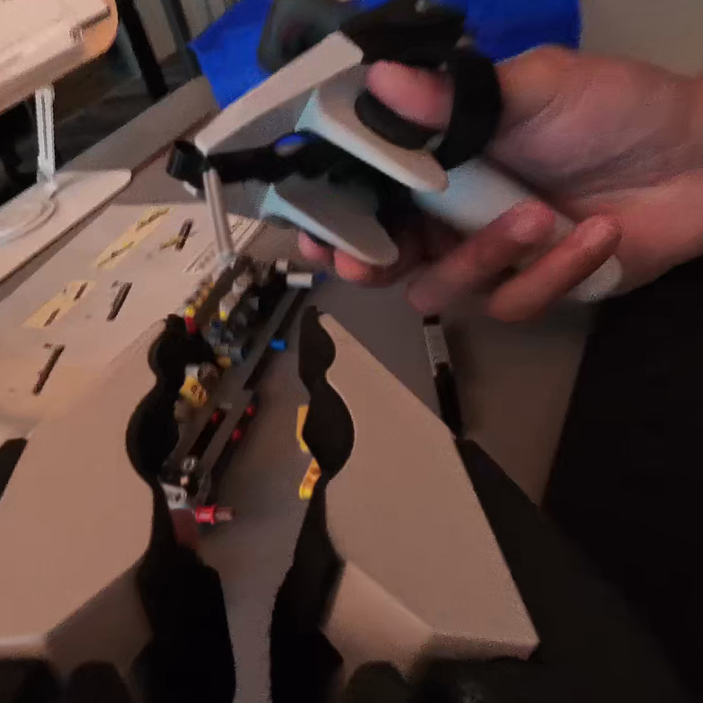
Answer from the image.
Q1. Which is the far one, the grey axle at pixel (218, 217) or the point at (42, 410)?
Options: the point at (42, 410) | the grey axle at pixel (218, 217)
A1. the point at (42, 410)

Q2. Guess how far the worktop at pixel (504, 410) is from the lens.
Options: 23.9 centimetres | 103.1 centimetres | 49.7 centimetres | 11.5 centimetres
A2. 23.9 centimetres

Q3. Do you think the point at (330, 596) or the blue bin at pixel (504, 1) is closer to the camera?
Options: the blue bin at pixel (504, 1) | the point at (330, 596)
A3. the point at (330, 596)

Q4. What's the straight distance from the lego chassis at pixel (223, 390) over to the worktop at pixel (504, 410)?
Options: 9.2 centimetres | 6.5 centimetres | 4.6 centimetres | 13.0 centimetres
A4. 13.0 centimetres

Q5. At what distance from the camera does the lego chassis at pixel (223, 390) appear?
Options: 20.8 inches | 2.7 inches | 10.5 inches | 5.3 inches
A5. 10.5 inches

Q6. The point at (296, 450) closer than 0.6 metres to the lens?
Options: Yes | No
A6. Yes

